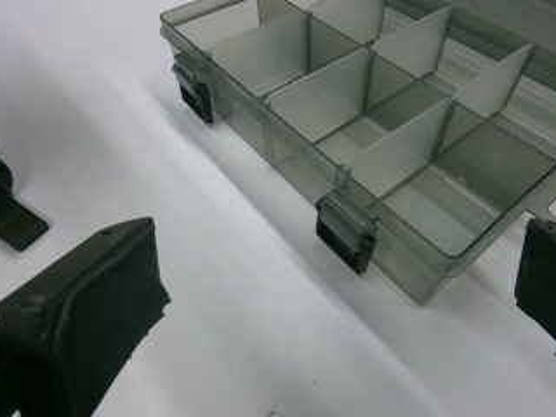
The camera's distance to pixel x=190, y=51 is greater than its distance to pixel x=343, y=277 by 34 millimeters.
